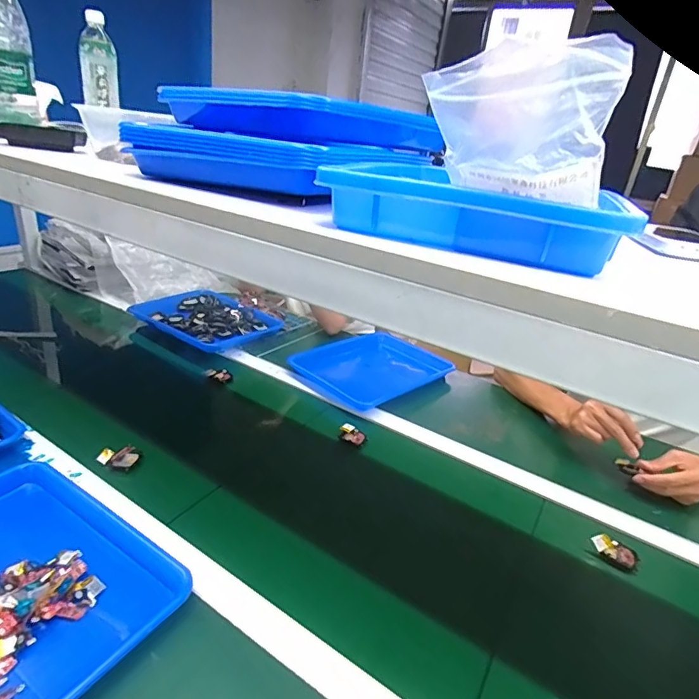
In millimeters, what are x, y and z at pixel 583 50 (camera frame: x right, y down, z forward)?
(119, -152, 238)

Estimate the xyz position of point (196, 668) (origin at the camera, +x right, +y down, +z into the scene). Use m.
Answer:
(-0.147, 0.308, 0.450)

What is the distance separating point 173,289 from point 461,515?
39.05 inches

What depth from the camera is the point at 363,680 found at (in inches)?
17.90

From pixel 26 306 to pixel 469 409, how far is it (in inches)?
50.09

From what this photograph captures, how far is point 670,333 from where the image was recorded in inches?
9.51

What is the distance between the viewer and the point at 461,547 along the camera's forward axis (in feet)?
2.140

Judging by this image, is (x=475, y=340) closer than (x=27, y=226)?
Yes

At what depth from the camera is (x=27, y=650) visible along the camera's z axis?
440 mm

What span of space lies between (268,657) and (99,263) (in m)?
1.122

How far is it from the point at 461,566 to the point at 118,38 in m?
1.126

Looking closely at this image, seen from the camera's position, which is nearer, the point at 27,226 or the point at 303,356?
the point at 303,356

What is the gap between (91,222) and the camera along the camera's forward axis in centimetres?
48.4

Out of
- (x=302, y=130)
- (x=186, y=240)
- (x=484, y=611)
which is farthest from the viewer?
(x=484, y=611)

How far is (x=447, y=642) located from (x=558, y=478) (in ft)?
1.381

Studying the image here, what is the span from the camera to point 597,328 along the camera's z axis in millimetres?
258

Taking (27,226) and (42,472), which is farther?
(27,226)

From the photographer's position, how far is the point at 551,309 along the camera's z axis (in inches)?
10.58

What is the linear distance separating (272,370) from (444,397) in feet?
1.201

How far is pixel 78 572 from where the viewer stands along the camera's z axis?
0.505 m

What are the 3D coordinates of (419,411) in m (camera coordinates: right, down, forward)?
(0.139, 0.124, 0.925)

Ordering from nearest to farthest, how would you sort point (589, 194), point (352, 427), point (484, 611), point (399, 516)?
1. point (589, 194)
2. point (484, 611)
3. point (399, 516)
4. point (352, 427)

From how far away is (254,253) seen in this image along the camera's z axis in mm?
376
